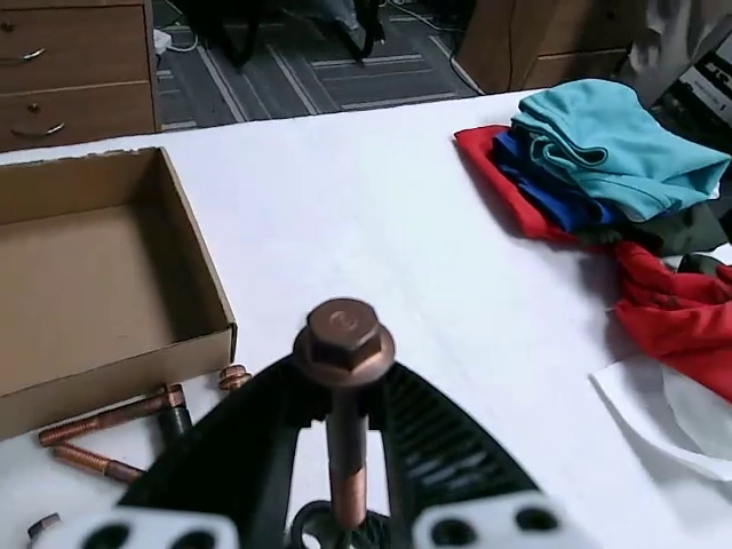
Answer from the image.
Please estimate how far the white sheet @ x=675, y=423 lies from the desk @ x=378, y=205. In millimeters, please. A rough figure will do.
288

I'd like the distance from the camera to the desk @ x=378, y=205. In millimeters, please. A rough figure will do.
453

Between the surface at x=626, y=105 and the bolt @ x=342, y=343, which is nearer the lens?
bolt @ x=342, y=343

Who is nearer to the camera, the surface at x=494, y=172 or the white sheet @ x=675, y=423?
white sheet @ x=675, y=423

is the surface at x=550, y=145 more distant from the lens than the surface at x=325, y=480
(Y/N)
Y

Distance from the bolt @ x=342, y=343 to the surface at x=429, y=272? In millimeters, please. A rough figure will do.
314

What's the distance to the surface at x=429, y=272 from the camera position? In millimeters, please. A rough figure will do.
423

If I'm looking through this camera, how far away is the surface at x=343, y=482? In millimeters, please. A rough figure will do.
147

